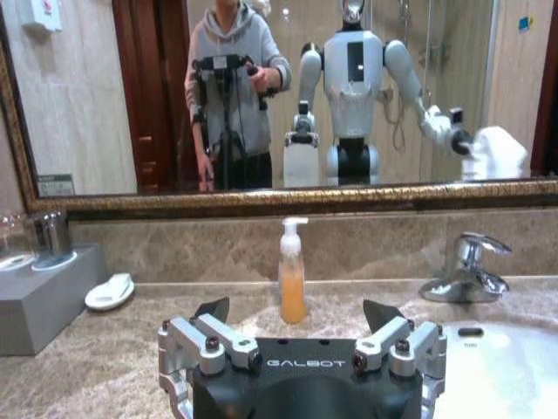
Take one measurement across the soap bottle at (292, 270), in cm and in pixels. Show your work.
True size ≈ 4.2 cm
Edges: (279, 270), (303, 271)
Size in pixels = √((303 − 279)² + (271 − 270)²) = 24 px
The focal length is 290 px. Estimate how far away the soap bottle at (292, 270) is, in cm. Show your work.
Distance from the camera = focal length × true size ÷ size in pixels = 290 × 4.2 ÷ 24 = 50.8 cm
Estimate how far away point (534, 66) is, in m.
1.542
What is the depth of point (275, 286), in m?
0.598
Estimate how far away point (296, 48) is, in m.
2.354
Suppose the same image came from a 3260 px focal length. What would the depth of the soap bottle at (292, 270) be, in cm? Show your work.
Distance from the camera = focal length × true size ÷ size in pixels = 3260 × 4.2 ÷ 24 = 570.5 cm
